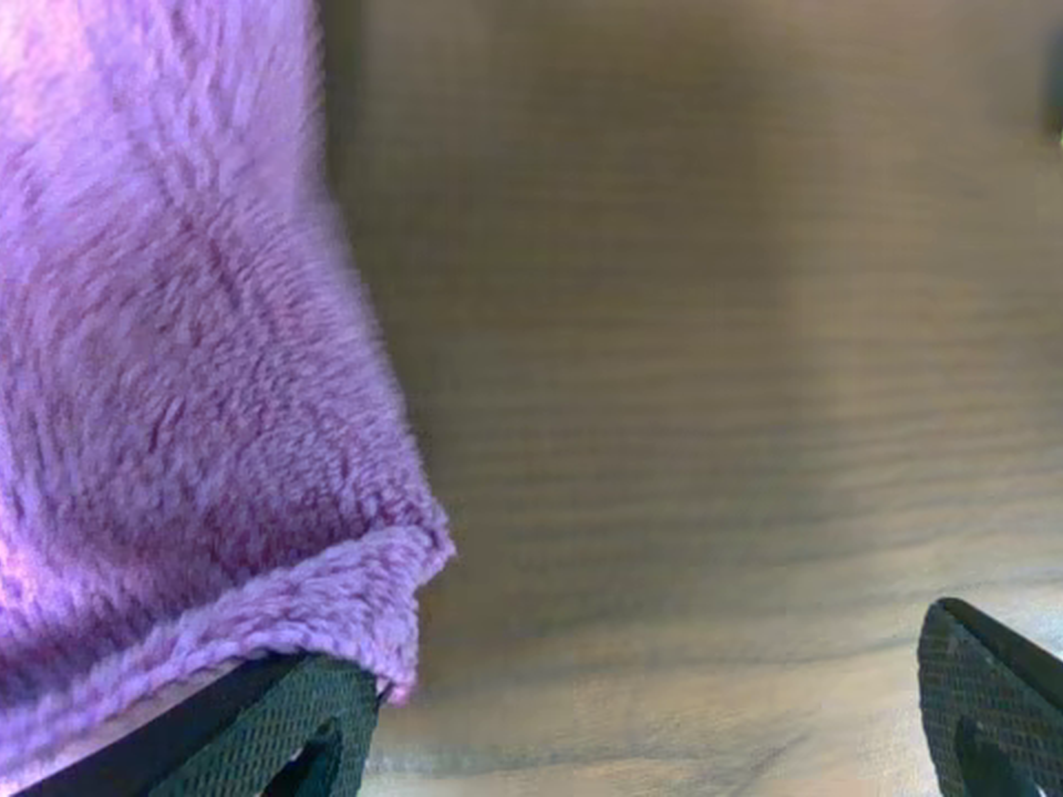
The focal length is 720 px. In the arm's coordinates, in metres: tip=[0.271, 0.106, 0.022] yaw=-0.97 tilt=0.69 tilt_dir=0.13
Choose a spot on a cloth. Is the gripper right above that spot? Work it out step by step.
Cloth: pixel (189, 516)
Spot straight below the gripper: (566, 622)
Offset right in the image ≈ -0.061 m
Offset up in the image ≈ 0.017 m
Image right, in the arm's axes = (cos(yaw), sin(yaw)) = (cos(-0.97), sin(-0.97)) = (0.565, -0.825)
Image up, in the arm's axes = (-sin(yaw), cos(yaw)) = (0.825, 0.565)
Move = offset right × image right + offset up × image up = -0.061 × (0.565, -0.825) + 0.017 × (0.825, 0.565) = (-0.020, 0.060) m
New position = tip + move = (0.271, 0.106) + (-0.020, 0.060) = (0.251, 0.166) m
Length of the move = √((-0.020)² + 0.060²) = 0.063 m
Lined up (within 0.02 m)? 0.063 ≥ 0.02, so no
